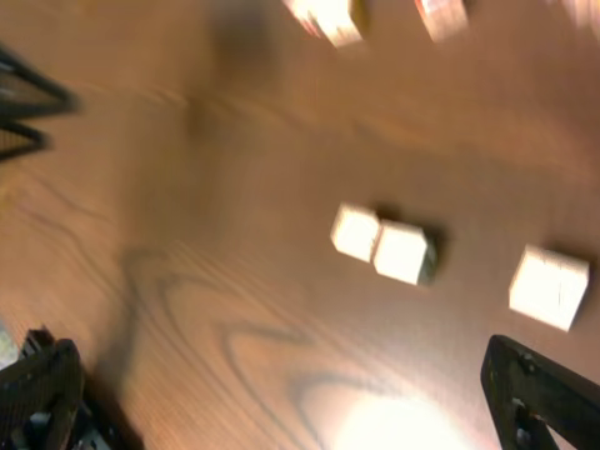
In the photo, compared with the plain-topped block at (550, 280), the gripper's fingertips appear lower.
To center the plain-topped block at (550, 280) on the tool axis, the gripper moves 155 mm right and 52 mm down.
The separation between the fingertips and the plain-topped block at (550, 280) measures 203 mm.
